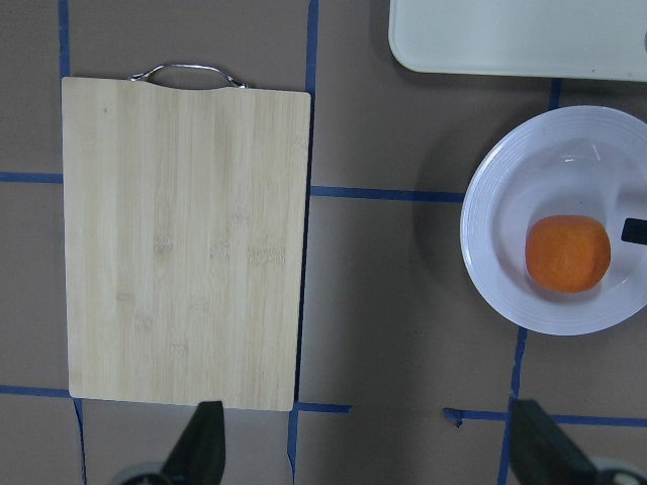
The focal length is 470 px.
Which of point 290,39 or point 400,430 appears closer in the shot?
point 290,39

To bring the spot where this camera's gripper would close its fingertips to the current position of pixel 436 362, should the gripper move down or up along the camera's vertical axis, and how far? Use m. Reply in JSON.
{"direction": "down", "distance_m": 0.070}

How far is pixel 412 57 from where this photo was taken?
451 mm

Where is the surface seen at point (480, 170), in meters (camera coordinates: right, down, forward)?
(0.145, -0.070, 0.439)

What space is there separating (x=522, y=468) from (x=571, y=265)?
329mm

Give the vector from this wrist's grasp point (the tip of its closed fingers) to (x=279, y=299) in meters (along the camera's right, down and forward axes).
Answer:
(-0.060, -0.001, 0.323)

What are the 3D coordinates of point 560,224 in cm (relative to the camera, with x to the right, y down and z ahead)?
(21.6, -1.8, 43.2)

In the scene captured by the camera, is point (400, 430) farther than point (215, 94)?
Yes

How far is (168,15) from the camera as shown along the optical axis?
0.449 m

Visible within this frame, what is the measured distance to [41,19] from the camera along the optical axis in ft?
1.477

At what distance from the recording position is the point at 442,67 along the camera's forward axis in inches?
17.80

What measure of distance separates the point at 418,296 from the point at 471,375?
4.25 inches

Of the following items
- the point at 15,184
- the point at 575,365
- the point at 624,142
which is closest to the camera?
the point at 624,142

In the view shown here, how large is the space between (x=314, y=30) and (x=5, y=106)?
316mm

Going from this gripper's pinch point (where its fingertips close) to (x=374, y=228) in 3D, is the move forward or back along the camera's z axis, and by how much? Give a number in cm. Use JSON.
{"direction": "forward", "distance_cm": 32.3}

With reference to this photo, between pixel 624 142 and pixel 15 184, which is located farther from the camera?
pixel 15 184

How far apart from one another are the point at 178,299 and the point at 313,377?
166 mm

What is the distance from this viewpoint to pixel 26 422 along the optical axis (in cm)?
52.2

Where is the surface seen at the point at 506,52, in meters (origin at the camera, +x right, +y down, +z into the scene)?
(0.174, -0.186, 0.451)

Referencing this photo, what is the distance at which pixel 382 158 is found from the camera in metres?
0.471

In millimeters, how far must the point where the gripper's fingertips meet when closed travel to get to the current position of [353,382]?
364

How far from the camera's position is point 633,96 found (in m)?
0.461

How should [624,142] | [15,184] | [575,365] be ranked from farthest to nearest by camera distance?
[575,365]
[15,184]
[624,142]

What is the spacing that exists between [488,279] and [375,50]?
249 mm

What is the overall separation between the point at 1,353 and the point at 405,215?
0.460 meters

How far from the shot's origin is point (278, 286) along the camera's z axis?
0.480 meters

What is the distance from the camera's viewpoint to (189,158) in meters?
0.460
